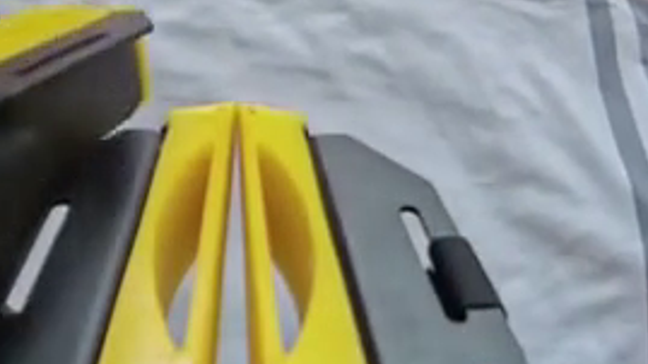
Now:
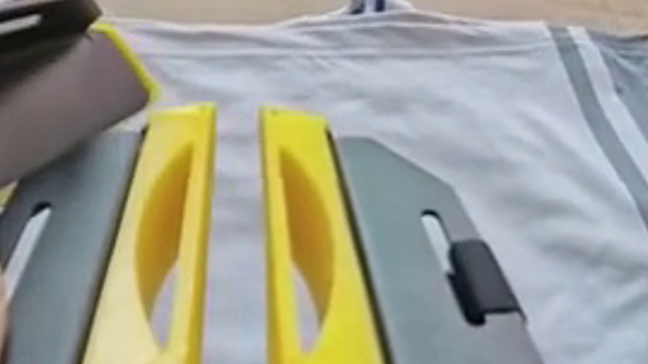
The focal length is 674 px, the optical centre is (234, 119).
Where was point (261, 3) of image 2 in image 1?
out of view
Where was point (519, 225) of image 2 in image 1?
[490, 189]
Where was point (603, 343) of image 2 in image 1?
[555, 348]
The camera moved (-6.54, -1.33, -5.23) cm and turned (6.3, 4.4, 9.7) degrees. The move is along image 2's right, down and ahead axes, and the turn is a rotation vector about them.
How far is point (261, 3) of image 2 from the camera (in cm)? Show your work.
In image 1: out of view, so can't triangulate
Depth ≈ 59.0 cm
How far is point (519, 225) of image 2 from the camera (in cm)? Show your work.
In image 1: (490, 189)
Lens distortion: too large to triangulate
Depth ≈ 42.6 cm
